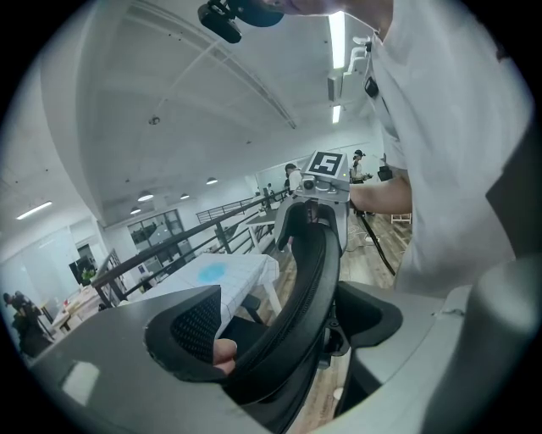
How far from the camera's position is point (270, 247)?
282.3cm

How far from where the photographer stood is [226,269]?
88.4cm

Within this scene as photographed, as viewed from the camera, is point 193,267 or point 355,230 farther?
point 355,230

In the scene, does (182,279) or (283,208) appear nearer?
(283,208)

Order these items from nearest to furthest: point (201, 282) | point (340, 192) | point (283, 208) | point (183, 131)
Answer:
1. point (340, 192)
2. point (283, 208)
3. point (201, 282)
4. point (183, 131)

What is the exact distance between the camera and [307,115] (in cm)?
389.4

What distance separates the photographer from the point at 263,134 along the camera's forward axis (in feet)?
15.89

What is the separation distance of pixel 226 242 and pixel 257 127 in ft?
14.22

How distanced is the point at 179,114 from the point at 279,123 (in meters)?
3.43

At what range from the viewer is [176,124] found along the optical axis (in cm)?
242.7

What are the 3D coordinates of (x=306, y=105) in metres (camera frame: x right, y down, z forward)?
(1.052, -3.559, 3.218)

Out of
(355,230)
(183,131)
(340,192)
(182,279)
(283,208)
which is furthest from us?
(183,131)

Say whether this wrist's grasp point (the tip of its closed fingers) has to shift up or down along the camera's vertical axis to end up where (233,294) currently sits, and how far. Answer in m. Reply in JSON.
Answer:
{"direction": "down", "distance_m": 0.362}

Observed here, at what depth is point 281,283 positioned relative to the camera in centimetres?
167.7

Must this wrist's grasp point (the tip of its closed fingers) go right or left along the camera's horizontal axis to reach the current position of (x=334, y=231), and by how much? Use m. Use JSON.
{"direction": "right", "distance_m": 0.086}

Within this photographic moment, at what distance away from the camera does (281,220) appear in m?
0.24

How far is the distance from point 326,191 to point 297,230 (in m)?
0.09

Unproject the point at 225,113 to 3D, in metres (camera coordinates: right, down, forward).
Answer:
(-1.338, -2.923, 2.862)

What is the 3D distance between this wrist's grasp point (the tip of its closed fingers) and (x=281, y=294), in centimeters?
165.9

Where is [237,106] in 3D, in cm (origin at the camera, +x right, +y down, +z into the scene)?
(-97.6, -301.4, 274.6)

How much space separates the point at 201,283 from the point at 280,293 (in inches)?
42.41

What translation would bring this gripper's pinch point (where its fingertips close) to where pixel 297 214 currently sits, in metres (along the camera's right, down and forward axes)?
(0.039, -0.061, 0.140)

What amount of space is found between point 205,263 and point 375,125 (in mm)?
6198

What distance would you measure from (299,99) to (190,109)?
2934mm

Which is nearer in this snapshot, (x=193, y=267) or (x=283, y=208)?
(x=283, y=208)

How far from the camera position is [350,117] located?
3.72 m

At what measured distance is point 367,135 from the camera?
3.81 m
